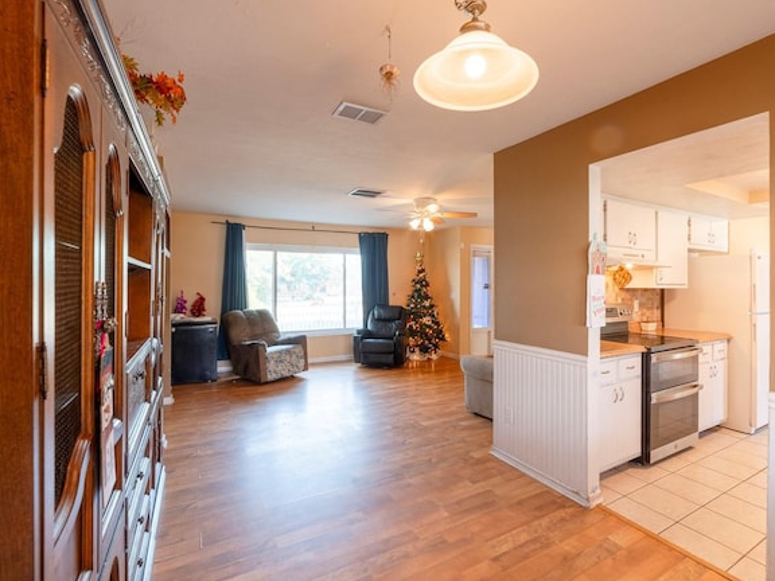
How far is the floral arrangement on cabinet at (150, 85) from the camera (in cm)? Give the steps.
Edges: (123, 54), (175, 123)
True size ≈ 31.6 cm
Size in pixels = √((175 − 123)² + (123 − 54)²) = 86 px
Focal length ≈ 400 px
Depth = focal length × true size / size in pixels = 400 × 31.6 / 86 = 147.0 cm
